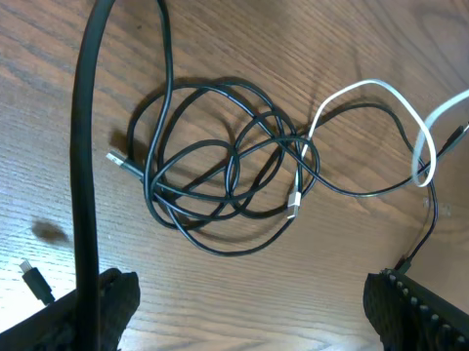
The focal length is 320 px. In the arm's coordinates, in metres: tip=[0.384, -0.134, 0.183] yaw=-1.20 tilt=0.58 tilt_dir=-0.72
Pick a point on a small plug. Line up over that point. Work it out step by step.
Small plug: at (34, 281)
Where the gripper would land: (134, 176)
Error right in the picture ≈ -0.076 m
Error up in the picture ≈ -0.074 m
Picture right, in the arm's axes = (cos(yaw), sin(yaw)) = (cos(-1.20), sin(-1.20)) = (0.362, -0.932)
Picture up, in the arm's axes = (-sin(yaw), cos(yaw)) = (0.932, 0.362)
Move = error right × picture right + error up × picture up = -0.076 × (0.362, -0.932) + (-0.074) × (0.932, 0.362) = (-0.096, 0.044) m
New position = tip + move = (0.384, -0.134) + (-0.096, 0.044) = (0.288, -0.090) m
Distance to move = √((-0.096)² + 0.044²) = 0.106 m
Lined up before moving (within 0.02 m)? 0.106 ≥ 0.02, so no
